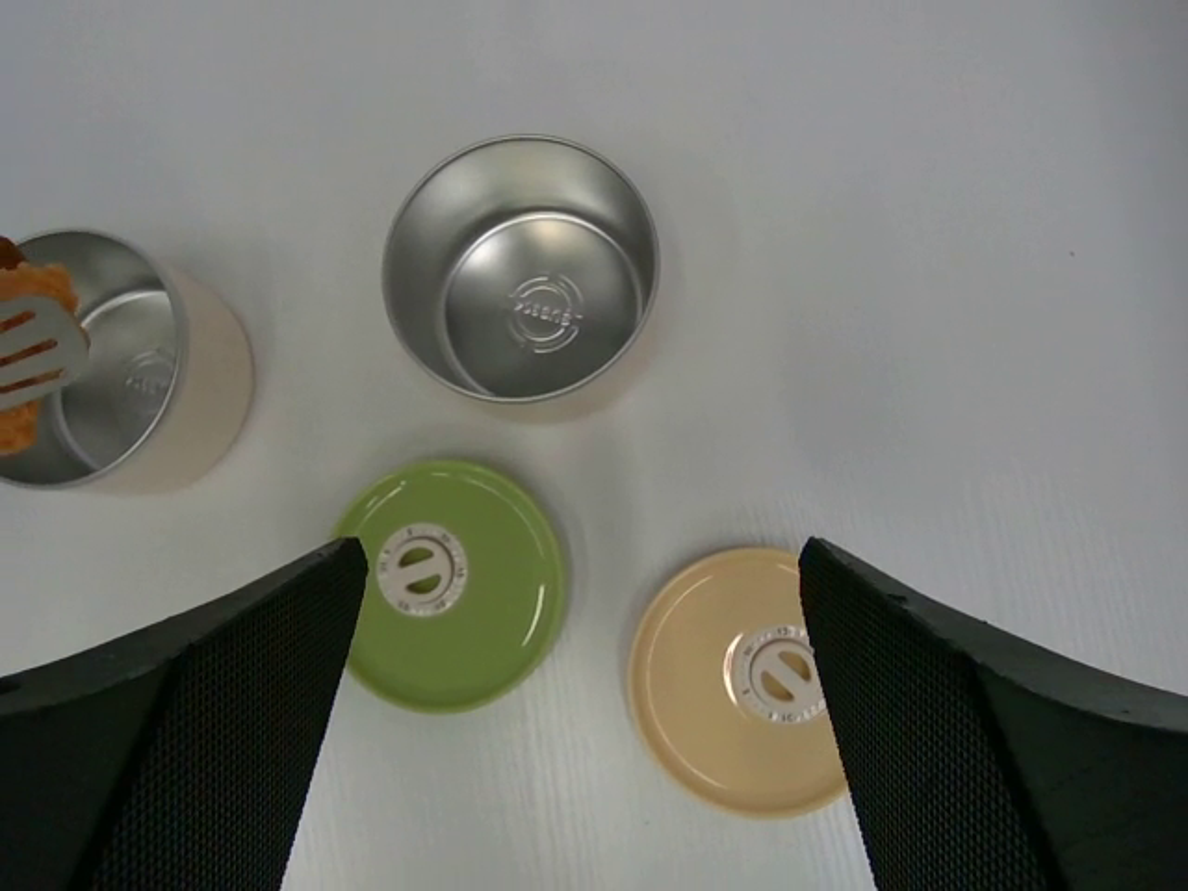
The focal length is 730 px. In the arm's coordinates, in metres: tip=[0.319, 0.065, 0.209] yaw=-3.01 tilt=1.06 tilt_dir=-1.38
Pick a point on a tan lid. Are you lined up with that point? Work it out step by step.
Tan lid: at (728, 704)
Spot straight below the gripper: (622, 570)
Error right in the picture ≈ 0.047 m
Error up in the picture ≈ -0.059 m
Picture right, in the arm's axes = (cos(yaw), sin(yaw)) = (cos(-3.01), sin(-3.01)) = (-0.991, -0.131)
Picture up, in the arm's axes = (-sin(yaw), cos(yaw)) = (0.131, -0.991)
Move = error right × picture right + error up × picture up = 0.047 × (-0.991, -0.131) + (-0.059) × (0.131, -0.991) = (-0.054, 0.052) m
New position = tip + move = (0.319, 0.065) + (-0.054, 0.052) = (0.265, 0.117) m
Length of the move = √((-0.054)² + 0.052²) = 0.075 m
Lined up (within 0.02 m)? 0.075 ≥ 0.02, so no
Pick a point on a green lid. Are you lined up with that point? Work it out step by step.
Green lid: at (464, 602)
Spot straight below the gripper: (622, 570)
Error right in the picture ≈ -0.072 m
Error up in the picture ≈ -0.015 m
Picture right, in the arm's axes = (cos(yaw), sin(yaw)) = (cos(-3.01), sin(-3.01)) = (-0.991, -0.131)
Picture up, in the arm's axes = (-sin(yaw), cos(yaw)) = (0.131, -0.991)
Move = error right × picture right + error up × picture up = -0.072 × (-0.991, -0.131) + (-0.015) × (0.131, -0.991) = (0.069, 0.024) m
New position = tip + move = (0.319, 0.065) + (0.069, 0.024) = (0.388, 0.089) m
Length of the move = √(0.069² + 0.024²) = 0.073 m
Lined up (within 0.02 m)? 0.073 ≥ 0.02, so no
